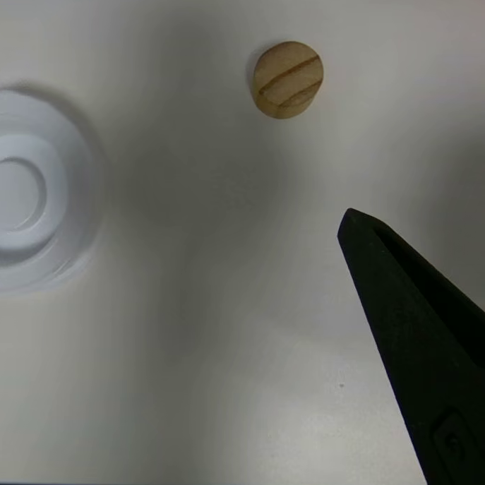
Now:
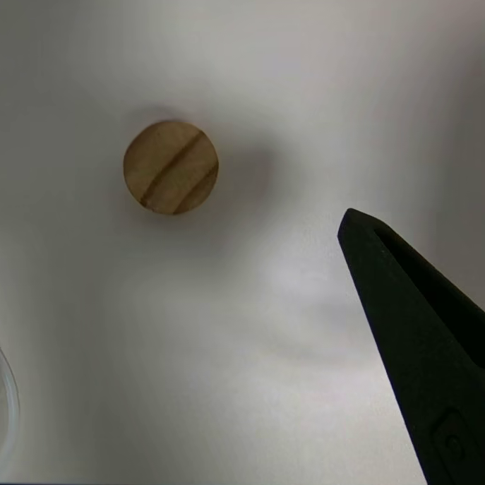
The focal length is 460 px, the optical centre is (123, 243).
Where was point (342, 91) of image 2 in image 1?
[426, 70]
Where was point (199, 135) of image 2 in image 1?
[315, 57]
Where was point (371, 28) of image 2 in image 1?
[461, 33]
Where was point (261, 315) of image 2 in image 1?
[314, 214]
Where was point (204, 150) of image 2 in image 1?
[315, 68]
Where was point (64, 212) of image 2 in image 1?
[195, 97]
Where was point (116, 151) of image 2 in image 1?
[247, 66]
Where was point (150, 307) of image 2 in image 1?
[233, 184]
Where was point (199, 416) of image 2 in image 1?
[240, 278]
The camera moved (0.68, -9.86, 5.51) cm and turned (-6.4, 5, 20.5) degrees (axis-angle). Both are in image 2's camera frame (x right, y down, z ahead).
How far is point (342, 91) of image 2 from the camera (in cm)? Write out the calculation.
In image 1: (426, 70)
Lens distortion: small
Corrected for the turn = (426, 70) rotated by (6.4, -5, -20.5) degrees = (300, -73)
Parallax in y = -73 - 91 = -164 px
Pixels from centre = -73 - 243 = -316 px
Depth = (focal length · move down - pixels from centre · move ahead) / parallax = (460 · (-9.86) - (-316) · 5.51) / (-164) = (-4535.6 - (-1741.16)) / (-164) = -2794.44 / (-164) = 17.0 cm
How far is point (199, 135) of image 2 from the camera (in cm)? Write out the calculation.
In image 1: (315, 57)
Lens distortion: small
Corrected for the turn = (315, 57) rotated by (6.4, -5, -20.5) degrees = (192, -51)
Parallax in y = -51 - 135 = -186 px
Pixels from centre = -51 - 243 = -294 px
Depth = (focal length · move down - pixels from centre · move ahead) / parallax = (460 · (-9.86) - (-294) · 5.51) / (-186) = (-4535.6 - (-1619.94)) / (-186) = -2915.66 / (-186) = 15.7 cm
